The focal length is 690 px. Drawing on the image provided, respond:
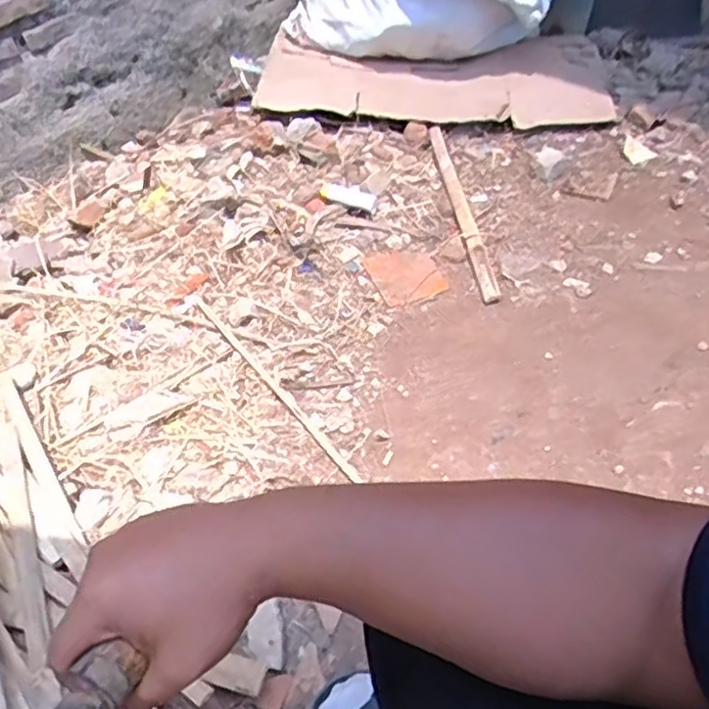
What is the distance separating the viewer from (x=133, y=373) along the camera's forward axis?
3.698 feet

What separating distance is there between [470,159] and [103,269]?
837 millimetres

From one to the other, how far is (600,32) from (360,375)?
1.228 m

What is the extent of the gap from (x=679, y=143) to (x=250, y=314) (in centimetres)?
110.6

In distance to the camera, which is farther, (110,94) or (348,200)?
(110,94)

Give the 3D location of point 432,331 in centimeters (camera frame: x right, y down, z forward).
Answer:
(13.7, -4.1, 121.4)

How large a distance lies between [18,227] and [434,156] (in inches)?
36.43

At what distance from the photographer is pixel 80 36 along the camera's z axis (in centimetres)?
157.5

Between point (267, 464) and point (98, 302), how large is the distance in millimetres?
490

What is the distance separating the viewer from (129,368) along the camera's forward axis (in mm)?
1136

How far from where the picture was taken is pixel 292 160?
155.7 cm

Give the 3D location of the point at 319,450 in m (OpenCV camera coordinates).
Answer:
(-0.052, 0.143, 1.021)

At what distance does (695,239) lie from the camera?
4.484 feet

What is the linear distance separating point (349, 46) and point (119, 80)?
1.893ft

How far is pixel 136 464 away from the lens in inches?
39.62

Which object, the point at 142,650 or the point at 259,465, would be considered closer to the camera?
the point at 142,650

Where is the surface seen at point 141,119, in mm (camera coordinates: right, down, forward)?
(-535, -589, 1729)

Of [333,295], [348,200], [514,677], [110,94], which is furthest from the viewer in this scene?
[110,94]

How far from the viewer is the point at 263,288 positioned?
1.270 m

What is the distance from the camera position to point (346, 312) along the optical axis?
1244mm

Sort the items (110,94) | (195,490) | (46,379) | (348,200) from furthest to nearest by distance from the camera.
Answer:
(110,94), (348,200), (46,379), (195,490)

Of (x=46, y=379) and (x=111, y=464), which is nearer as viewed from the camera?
(x=111, y=464)

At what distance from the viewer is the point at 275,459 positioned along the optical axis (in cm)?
100.6
